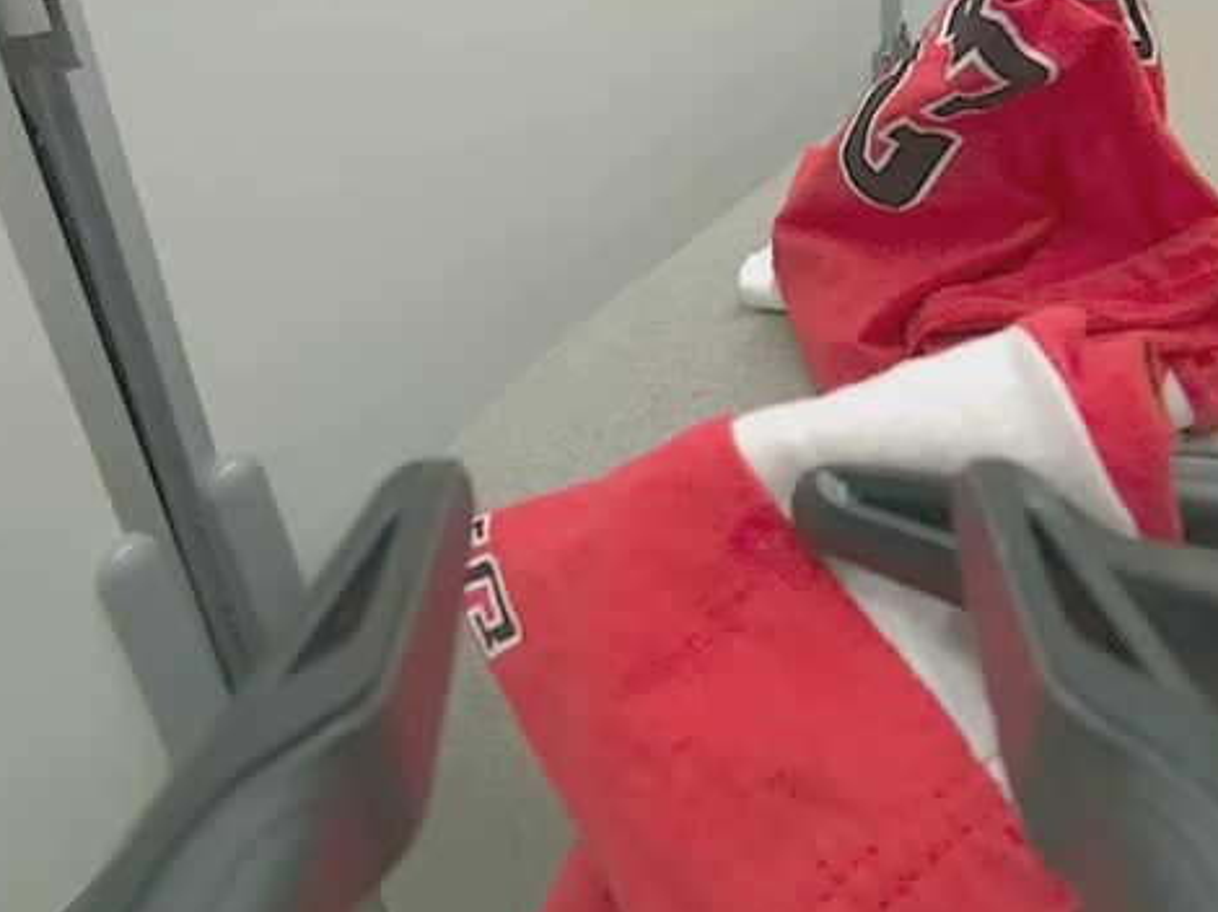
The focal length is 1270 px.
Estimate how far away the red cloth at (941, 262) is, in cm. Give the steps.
Physical size ≈ 14.9 cm
Edge pixels: (796, 331), (1180, 150)
Apparent size = √((1180 - 796)² + (331 - 150)²) = 425 px
Depth = focal length × physical size / apparent size = 1270 × 14.9 / 425 = 44.5 cm
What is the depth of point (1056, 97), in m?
0.40
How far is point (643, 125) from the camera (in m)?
1.07
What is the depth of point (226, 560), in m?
0.72
